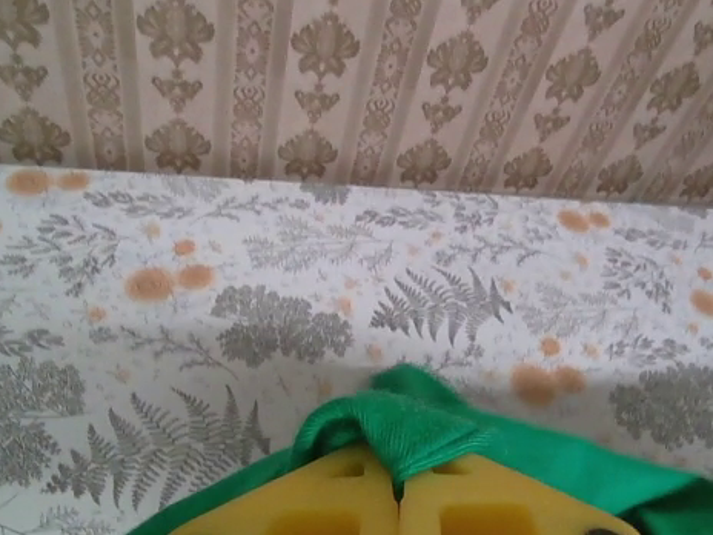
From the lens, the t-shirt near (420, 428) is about 84 millimeters away.
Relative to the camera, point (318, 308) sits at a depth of 574 millimeters.
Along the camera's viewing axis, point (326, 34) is 580 millimeters out.
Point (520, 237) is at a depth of 698 millimeters.
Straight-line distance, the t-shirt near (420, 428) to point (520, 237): 643 millimeters.
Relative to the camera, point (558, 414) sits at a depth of 545 millimeters.
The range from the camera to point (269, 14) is 557 millimeters.
